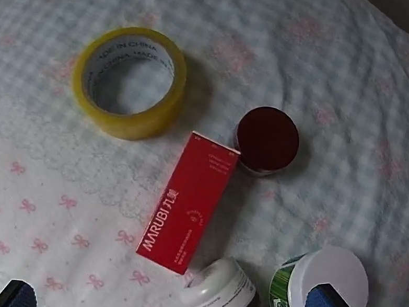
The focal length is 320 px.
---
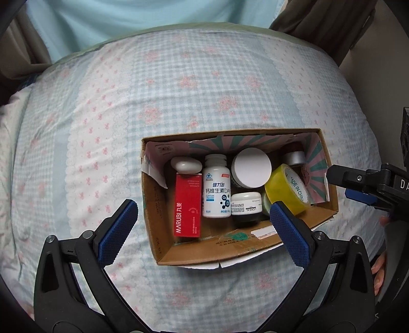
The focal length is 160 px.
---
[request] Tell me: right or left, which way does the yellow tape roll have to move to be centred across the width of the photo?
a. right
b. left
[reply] b
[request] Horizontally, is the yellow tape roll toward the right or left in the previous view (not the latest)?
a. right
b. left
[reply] b
